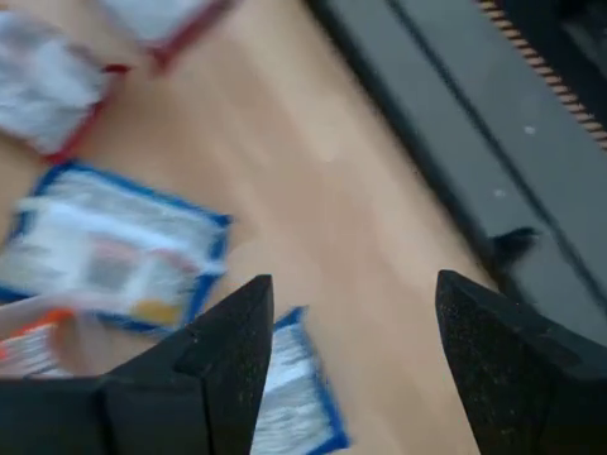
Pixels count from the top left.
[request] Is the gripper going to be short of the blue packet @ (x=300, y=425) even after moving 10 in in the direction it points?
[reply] no
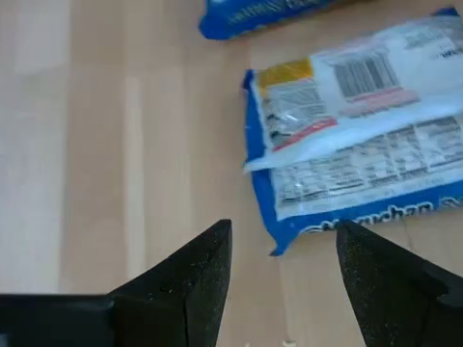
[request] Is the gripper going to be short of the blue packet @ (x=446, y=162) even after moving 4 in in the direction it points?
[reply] no
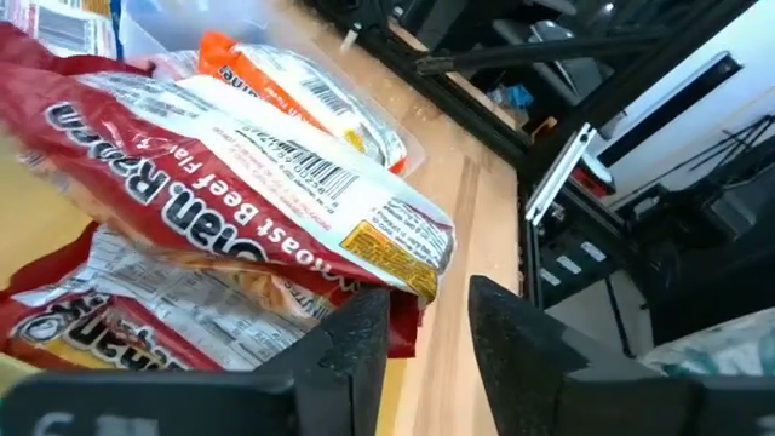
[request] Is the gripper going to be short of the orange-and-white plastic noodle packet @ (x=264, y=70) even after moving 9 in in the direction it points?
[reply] no
